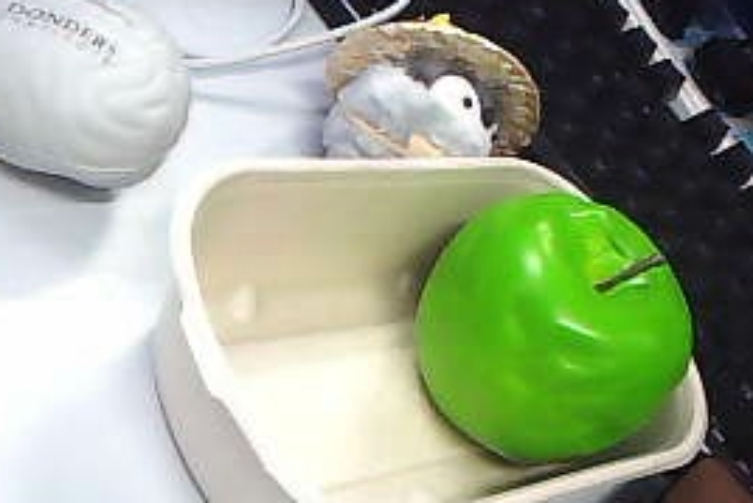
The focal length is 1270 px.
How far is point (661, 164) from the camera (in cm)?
50.4
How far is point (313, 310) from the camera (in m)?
0.398
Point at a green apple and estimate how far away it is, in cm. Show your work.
Location: (552, 307)
Edges: (455, 424), (645, 233)
Size in the image = sqrt((645 - 455)^2 + (424 - 233)^2) = 269 px
True size: about 8.3 cm
Distance from the camera = focal length * true size / size in the image = 1270 * 8.3 / 269 = 39.2 cm
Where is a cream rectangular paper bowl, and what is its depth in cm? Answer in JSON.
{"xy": [316, 442], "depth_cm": 36.8}
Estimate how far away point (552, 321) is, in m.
0.363
